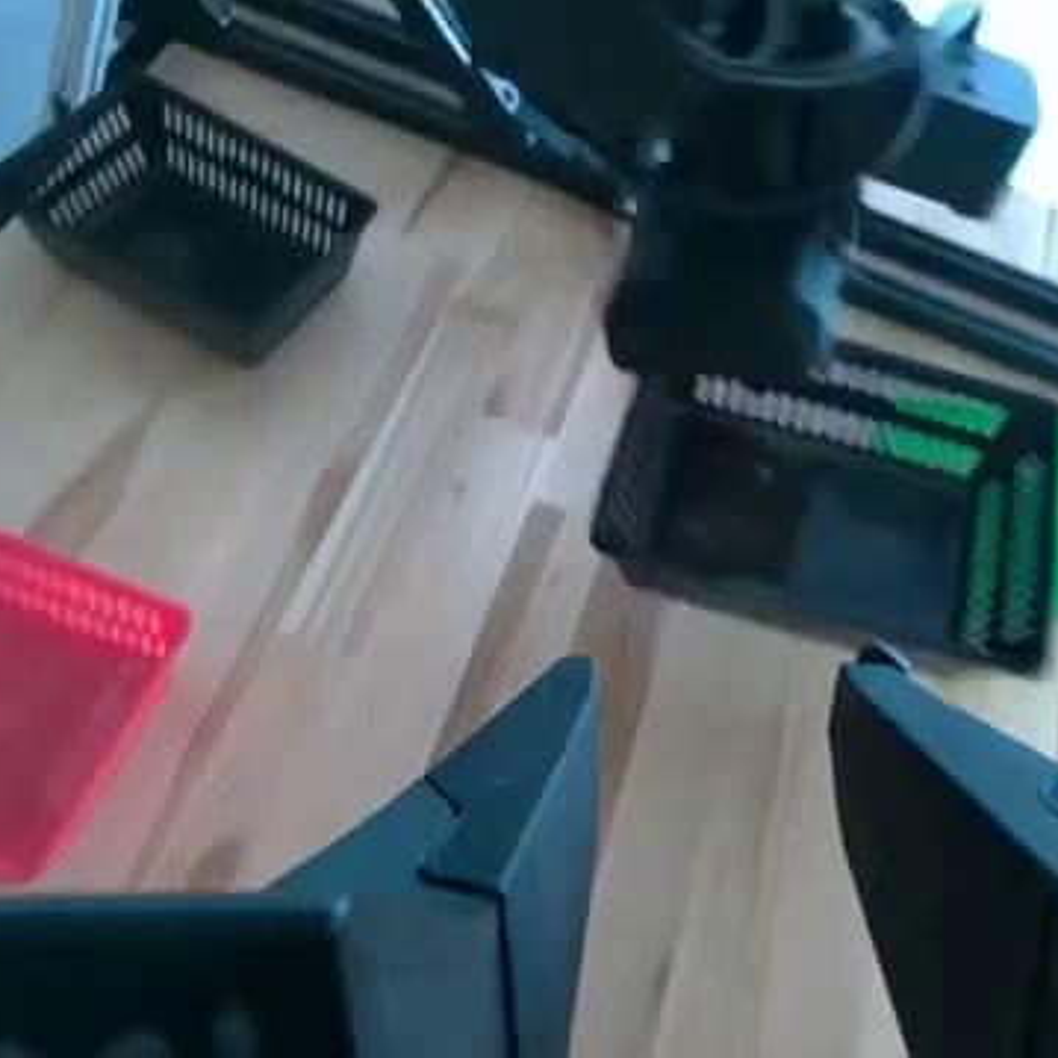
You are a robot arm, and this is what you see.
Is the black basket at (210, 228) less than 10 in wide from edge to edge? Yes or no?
Yes.

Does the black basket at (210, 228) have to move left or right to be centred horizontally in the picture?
Right.

